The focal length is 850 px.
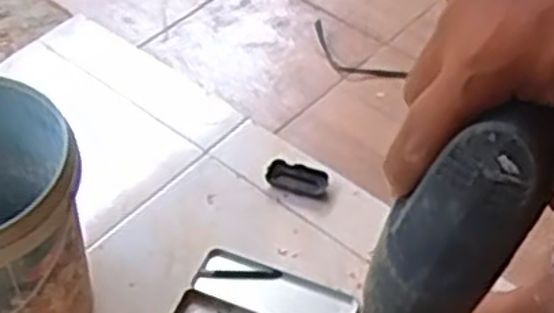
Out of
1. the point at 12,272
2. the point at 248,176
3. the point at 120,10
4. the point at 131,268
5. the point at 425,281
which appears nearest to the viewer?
the point at 425,281

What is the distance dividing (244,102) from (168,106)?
0.155 metres

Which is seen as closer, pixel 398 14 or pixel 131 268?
pixel 131 268

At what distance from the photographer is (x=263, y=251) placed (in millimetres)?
1428

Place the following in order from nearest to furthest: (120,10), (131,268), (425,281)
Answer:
1. (425,281)
2. (131,268)
3. (120,10)

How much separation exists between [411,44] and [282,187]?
0.521 meters

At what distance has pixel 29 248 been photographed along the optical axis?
1.033 meters

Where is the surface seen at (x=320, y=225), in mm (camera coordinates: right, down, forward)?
(75, 118, 1467)

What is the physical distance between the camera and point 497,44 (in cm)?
33.8

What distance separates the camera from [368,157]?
5.178 ft

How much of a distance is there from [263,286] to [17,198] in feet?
1.368

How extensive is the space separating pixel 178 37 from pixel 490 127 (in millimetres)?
1566

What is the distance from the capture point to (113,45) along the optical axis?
180.1cm

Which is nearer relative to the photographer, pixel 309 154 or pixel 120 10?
pixel 309 154

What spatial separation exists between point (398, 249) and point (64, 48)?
146.4 centimetres

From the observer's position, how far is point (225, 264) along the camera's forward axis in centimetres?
139.6

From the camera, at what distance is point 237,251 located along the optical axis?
1422mm

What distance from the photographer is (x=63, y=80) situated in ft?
5.554

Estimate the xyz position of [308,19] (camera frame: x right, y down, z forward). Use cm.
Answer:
(6.9, -30.2, 189.9)

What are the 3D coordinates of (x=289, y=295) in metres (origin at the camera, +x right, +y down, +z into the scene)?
(0.020, 0.224, 1.364)

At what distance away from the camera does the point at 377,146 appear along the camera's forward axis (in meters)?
1.607

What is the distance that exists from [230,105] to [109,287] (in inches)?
19.24

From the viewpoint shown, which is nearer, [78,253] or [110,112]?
[78,253]
